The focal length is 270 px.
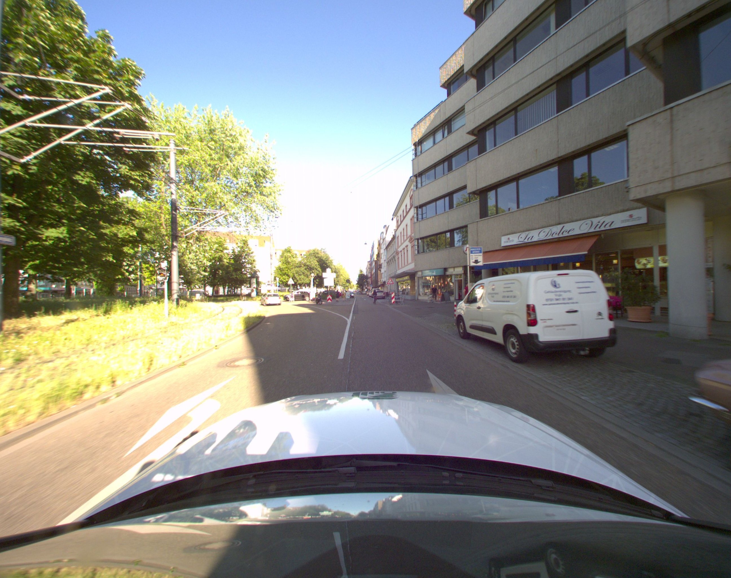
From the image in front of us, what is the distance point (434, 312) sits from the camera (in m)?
17.1

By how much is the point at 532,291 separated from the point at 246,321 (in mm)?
10997

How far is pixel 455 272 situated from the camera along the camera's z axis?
92.8 feet

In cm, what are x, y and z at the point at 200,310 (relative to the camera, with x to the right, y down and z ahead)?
(-1254, 172, 2017)

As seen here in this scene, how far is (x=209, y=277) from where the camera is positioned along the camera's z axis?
57884 mm

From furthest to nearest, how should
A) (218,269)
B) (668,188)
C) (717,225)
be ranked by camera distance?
1. (218,269)
2. (717,225)
3. (668,188)

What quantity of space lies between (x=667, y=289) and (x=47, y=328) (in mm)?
17437

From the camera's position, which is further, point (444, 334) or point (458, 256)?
point (458, 256)

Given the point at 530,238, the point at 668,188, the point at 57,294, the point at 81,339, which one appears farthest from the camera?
the point at 57,294

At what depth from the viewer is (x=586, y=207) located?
1203 centimetres

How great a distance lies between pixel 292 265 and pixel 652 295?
166 feet

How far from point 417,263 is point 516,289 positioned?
28033mm

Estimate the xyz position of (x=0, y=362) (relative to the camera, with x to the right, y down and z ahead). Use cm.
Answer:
(-808, 162, 597)

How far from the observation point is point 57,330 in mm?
8286

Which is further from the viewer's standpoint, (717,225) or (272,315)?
(272,315)

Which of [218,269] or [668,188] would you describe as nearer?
[668,188]

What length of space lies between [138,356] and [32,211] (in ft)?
33.5

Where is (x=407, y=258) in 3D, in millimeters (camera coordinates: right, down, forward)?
(5593, -4275, 41373)

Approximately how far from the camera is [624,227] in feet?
35.8

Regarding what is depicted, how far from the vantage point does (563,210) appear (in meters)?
12.9

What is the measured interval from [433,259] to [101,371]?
2893cm

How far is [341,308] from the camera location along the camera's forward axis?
21943mm

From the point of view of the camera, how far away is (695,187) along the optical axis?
6458 mm
